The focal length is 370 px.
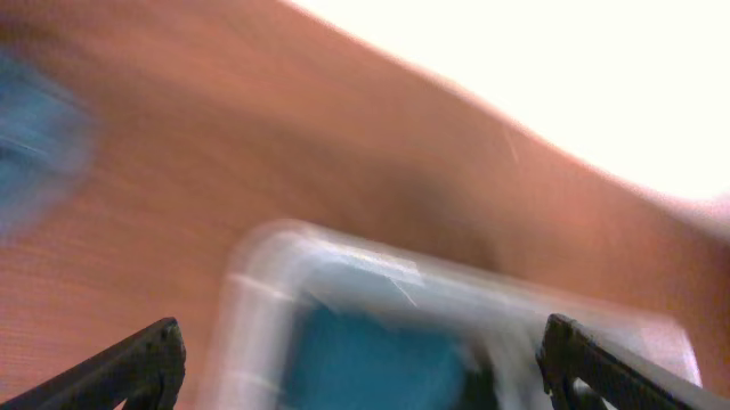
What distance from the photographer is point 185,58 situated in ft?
1.020

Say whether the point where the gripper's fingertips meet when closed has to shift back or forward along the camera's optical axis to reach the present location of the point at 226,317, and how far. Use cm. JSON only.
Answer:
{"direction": "forward", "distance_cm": 18.2}

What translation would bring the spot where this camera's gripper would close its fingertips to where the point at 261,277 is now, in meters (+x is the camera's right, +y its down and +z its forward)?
(-0.083, 0.023, 0.201)

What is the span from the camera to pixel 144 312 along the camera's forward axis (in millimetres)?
254

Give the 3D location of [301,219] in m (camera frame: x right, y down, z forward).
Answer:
(-0.057, 0.011, 0.324)

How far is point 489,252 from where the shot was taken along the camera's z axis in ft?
1.378

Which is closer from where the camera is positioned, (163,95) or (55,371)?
(55,371)

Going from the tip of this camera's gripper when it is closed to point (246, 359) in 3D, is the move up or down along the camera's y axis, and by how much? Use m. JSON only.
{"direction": "down", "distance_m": 0.081}

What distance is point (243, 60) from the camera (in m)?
0.336

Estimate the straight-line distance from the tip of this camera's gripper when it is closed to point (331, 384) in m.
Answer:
0.232

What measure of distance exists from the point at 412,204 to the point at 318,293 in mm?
137

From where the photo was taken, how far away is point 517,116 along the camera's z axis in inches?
19.99

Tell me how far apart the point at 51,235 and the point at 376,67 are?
324mm

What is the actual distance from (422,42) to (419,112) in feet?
0.299

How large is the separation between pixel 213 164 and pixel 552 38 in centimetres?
38.8

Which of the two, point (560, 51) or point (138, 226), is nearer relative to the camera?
point (138, 226)

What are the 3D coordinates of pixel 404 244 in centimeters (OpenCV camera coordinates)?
(3.7, 3.8, 36.8)

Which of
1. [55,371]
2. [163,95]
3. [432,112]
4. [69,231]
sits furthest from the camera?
[432,112]

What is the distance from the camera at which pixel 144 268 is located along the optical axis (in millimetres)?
260

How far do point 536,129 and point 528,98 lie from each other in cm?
4.5

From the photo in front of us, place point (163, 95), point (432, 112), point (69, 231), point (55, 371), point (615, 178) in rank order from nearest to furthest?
point (55, 371)
point (69, 231)
point (163, 95)
point (432, 112)
point (615, 178)

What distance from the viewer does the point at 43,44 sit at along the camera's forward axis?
26.5 centimetres

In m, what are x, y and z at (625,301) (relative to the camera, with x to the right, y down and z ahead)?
(0.365, 0.134, 0.518)

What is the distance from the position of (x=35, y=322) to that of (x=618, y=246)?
660mm

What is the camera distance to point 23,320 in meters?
0.224

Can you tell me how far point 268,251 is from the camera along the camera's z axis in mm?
304
